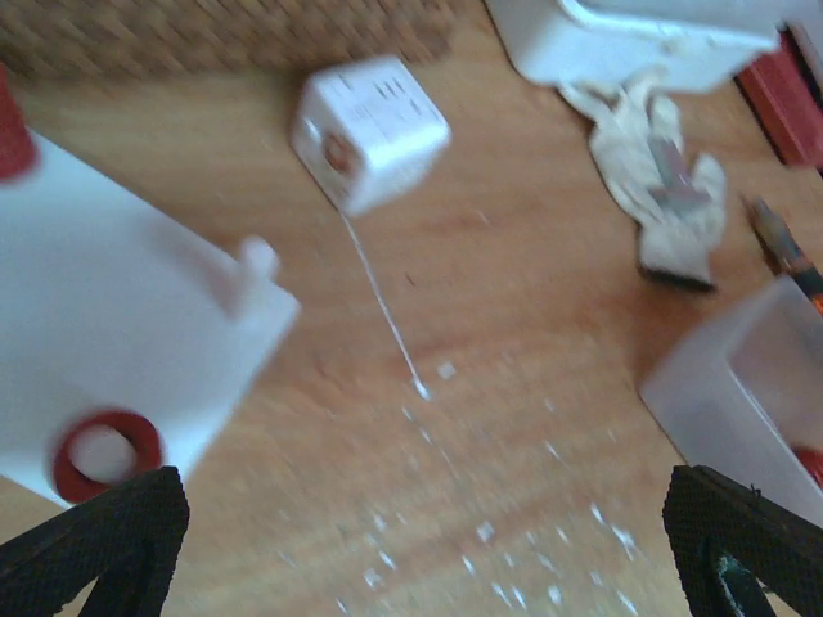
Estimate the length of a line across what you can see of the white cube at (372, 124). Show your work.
Actual size ≈ 7.5 cm
Opposite edges: (310, 171), (421, 88)
Size in pixels = √((421 - 310)² + (171 - 88)²) = 139 px
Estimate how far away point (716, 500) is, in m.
0.078
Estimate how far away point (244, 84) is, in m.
0.293
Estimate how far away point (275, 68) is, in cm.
30.5
